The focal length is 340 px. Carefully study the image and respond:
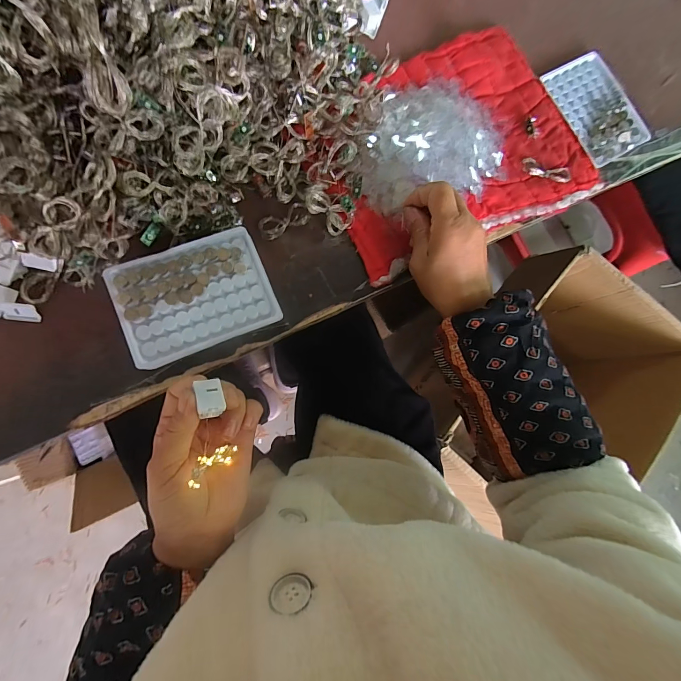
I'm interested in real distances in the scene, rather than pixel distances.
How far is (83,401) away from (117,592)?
0.533ft

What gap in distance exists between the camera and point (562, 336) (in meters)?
0.883

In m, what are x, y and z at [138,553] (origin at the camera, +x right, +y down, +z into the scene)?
(-0.149, 0.157, 0.250)

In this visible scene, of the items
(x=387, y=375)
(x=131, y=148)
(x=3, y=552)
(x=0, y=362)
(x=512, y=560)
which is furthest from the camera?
(x=3, y=552)

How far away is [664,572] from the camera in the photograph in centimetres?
19.9

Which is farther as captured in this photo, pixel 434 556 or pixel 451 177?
pixel 451 177

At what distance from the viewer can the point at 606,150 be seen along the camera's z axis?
40.4 centimetres

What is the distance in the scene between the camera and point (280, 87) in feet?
1.014

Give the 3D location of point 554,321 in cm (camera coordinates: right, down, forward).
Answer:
(54.1, -4.8, 85.6)

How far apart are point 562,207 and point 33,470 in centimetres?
98.1

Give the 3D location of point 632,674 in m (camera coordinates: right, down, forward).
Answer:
(0.121, 0.138, 0.140)

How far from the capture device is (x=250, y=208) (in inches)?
13.50

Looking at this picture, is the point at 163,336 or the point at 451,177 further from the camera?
the point at 451,177

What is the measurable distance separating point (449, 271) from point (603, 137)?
306mm

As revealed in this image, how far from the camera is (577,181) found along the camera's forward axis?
392 millimetres

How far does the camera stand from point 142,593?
0.229 meters

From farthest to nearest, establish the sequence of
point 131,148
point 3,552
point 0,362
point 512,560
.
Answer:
point 3,552, point 0,362, point 131,148, point 512,560

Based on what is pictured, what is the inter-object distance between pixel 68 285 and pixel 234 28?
0.264 meters

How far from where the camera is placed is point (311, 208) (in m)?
0.338

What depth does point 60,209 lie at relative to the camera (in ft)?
0.856

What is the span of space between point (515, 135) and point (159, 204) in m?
0.392

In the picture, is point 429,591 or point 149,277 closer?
point 429,591

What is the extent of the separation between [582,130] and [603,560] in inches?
17.87
